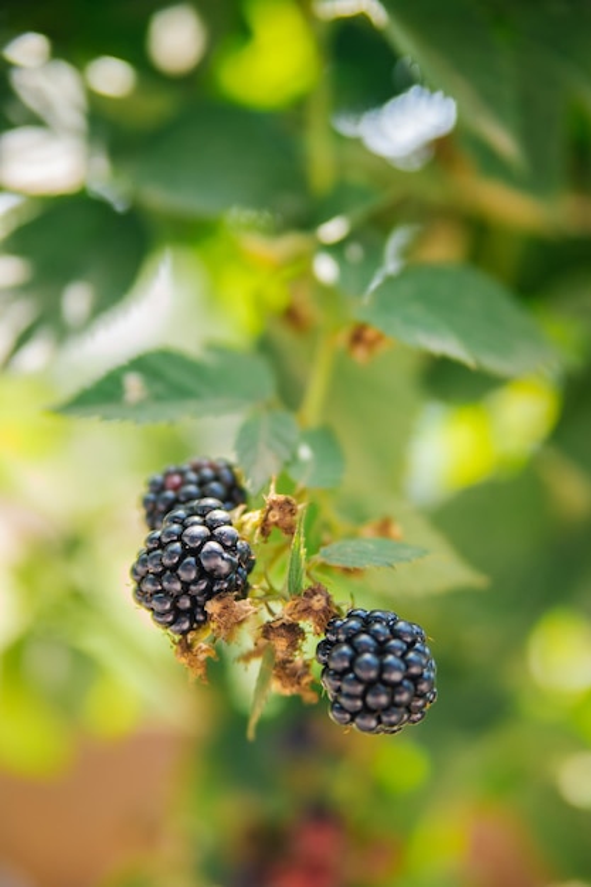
(1) Looking at the blackberry at (190, 564), how wide is it?
Solution: 0.020 metres
(2) Figure out the length of the cluster of blackberries at (223, 564).
Solution: 0.061 metres
(3) Sanity check: how long is the small green leaflet at (176, 386) really?
Solution: 0.046 metres
(4) So which is further, the small green leaflet at (176, 386) or the brown dried bract at (312, 608)?
Solution: the small green leaflet
